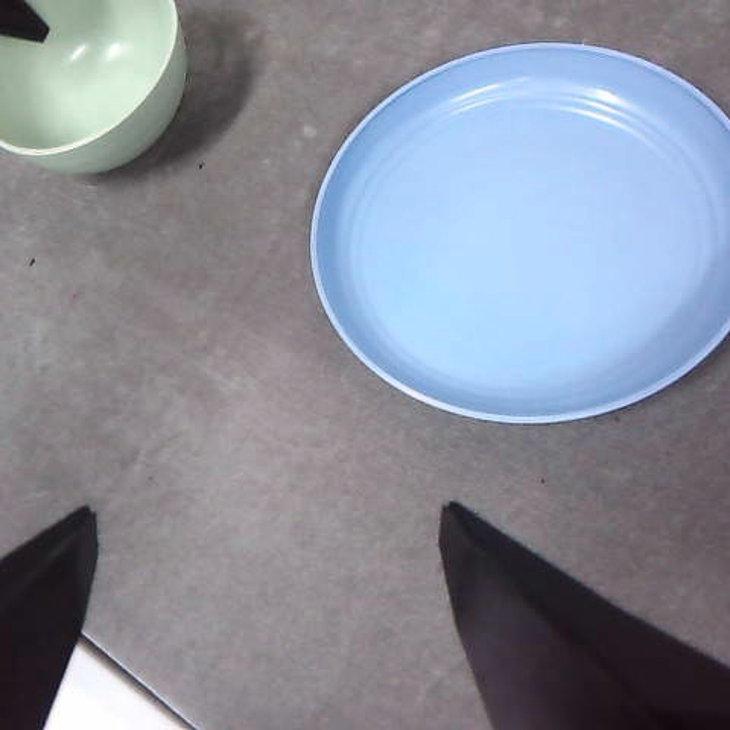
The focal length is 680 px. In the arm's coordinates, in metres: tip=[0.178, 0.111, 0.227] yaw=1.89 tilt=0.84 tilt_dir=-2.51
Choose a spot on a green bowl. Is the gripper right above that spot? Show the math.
Green bowl: pixel (81, 85)
Where the gripper would land: (417, 613)
Gap right in the image ≈ -0.185 m
Gap up in the image ≈ 0.322 m
Image right, in the arm's axes = (cos(yaw), sin(yaw)) = (cos(1.89), sin(1.89)) = (-0.314, 0.949)
Image up, in the arm's axes = (-sin(yaw), cos(yaw)) = (-0.949, -0.314)
Move = gap right × image right + gap up × image up = -0.185 × (-0.314, 0.949) + 0.322 × (-0.949, -0.314) = (-0.247, -0.277) m
Goal = tip + move = (0.178, 0.111) + (-0.247, -0.277) = (-0.069, -0.166) m
Distance to move = √((-0.247)² + (-0.277)²) = 0.371 m
Lined up (within 0.02 m)? 0.371 ≥ 0.02, so no
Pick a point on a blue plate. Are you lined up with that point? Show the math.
Blue plate: pixel (528, 228)
Where the gripper would land: (417, 613)
Gap right in the image ≈ 0.070 m
Gap up in the image ≈ 0.181 m
Image right, in the arm's axes = (cos(yaw), sin(yaw)) = (cos(1.89), sin(1.89)) = (-0.314, 0.949)
Image up, in the arm's axes = (-sin(yaw), cos(yaw)) = (-0.949, -0.314)
Move = gap right × image right + gap up × image up = 0.070 × (-0.314, 0.949) + 0.181 × (-0.949, -0.314) = (-0.194, 0.010) m
Goal = tip + move = (0.178, 0.111) + (-0.194, 0.010) = (-0.016, 0.121) m
Distance to move = √((-0.194)² + 0.010²) = 0.194 m
Lined up (within 0.02 m)? 0.194 ≥ 0.02, so no
